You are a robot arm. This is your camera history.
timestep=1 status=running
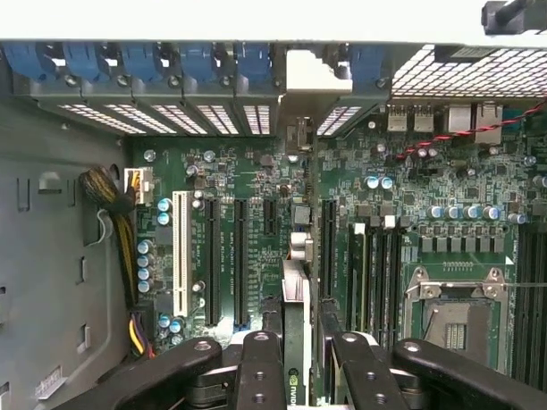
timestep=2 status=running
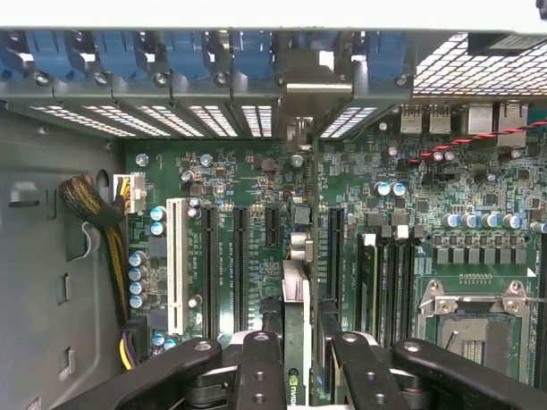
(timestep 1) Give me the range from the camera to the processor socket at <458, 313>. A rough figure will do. 10 inches
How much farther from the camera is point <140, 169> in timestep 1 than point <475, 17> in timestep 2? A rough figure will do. 6 inches
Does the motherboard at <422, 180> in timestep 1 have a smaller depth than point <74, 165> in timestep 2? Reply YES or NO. NO
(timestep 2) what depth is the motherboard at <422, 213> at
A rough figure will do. 9 inches
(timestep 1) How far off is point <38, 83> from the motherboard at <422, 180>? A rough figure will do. 9 inches
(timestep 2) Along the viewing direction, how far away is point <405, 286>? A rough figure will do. 9 inches
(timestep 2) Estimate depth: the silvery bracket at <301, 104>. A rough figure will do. 5 inches
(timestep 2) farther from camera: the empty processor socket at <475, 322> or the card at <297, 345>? the empty processor socket
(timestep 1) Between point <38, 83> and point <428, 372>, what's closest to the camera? point <428, 372>
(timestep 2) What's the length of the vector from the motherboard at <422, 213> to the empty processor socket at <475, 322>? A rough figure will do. 3 inches
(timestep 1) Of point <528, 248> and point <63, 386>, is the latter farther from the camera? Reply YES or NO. NO
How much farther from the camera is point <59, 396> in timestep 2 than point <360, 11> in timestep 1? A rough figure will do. 3 inches
